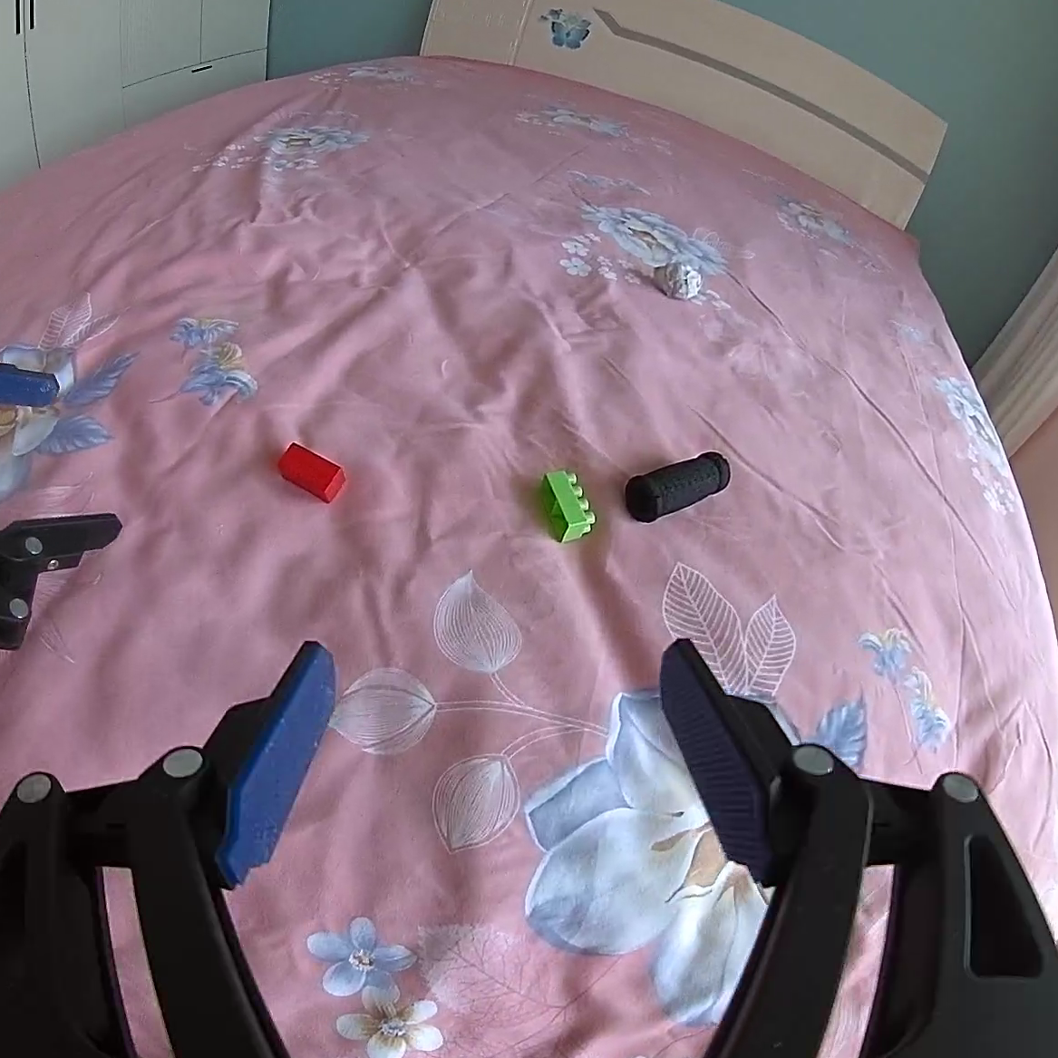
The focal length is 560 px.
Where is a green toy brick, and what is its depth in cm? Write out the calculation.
Location: (569, 513)
Edges: (548, 472), (579, 537)
Size in pixels = sqrt((579 - 548)^2 + (537 - 472)^2) = 72 px
Real size ≈ 4.8 cm
Distance from the camera = focal length * real size / size in pixels = 560 * 4.8 / 72 = 37.3 cm
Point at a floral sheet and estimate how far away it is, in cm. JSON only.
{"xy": [398, 267], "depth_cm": 52.7}
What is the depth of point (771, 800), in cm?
6.7
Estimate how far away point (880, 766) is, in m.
0.289
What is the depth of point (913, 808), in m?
0.061
